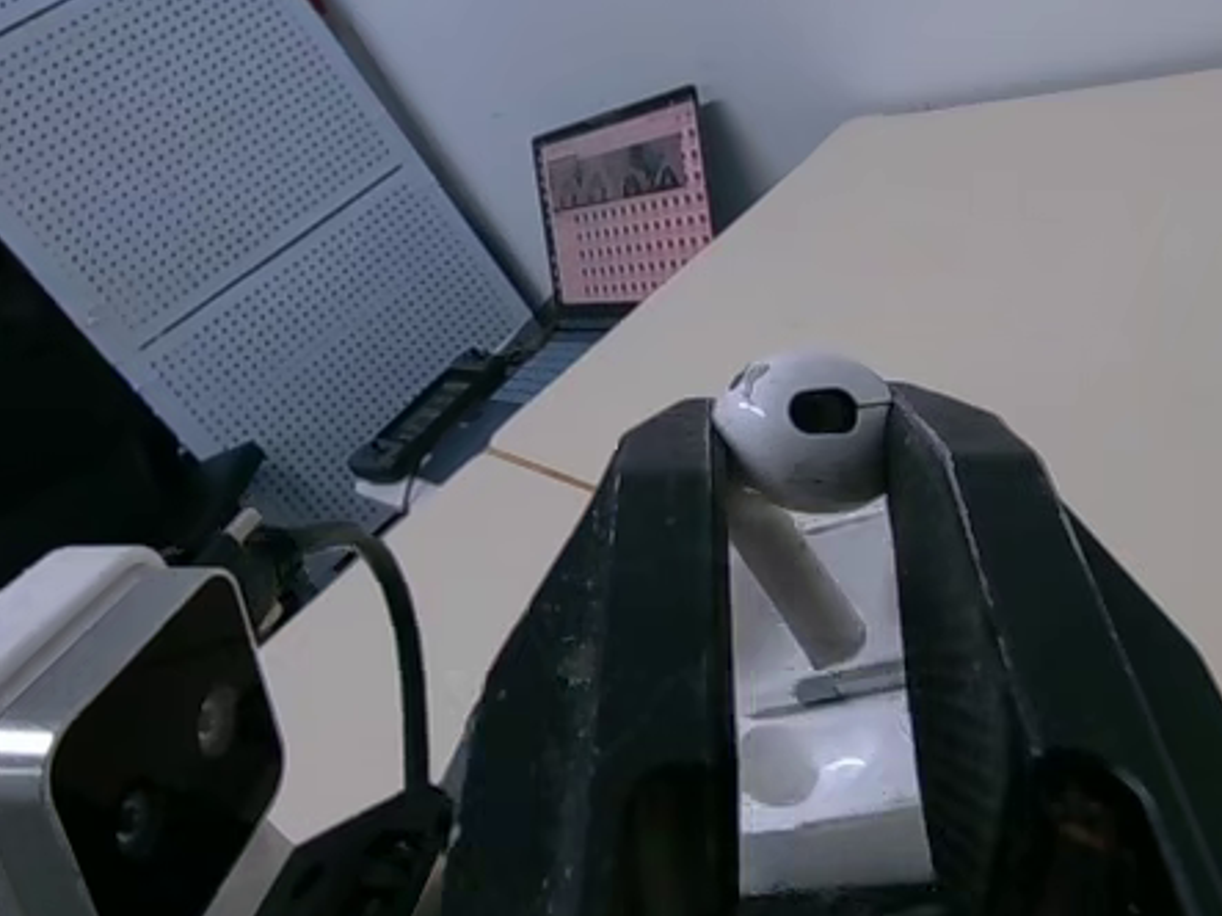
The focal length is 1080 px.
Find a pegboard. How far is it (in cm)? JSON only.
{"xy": [103, 150], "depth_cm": 121.2}
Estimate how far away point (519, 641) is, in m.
0.07
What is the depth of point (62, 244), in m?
1.20
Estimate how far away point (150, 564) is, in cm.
15.5
